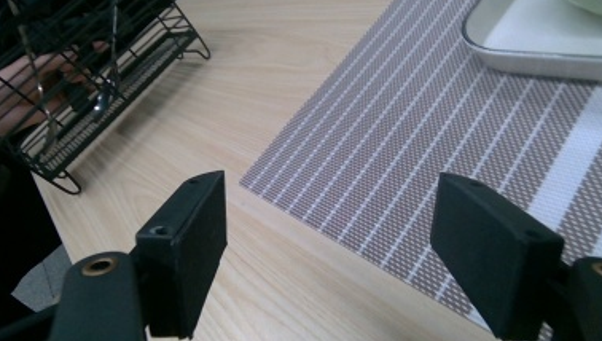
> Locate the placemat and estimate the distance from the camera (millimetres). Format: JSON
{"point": [437, 113], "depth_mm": 186}
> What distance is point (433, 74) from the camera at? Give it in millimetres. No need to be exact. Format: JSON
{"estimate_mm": 206}
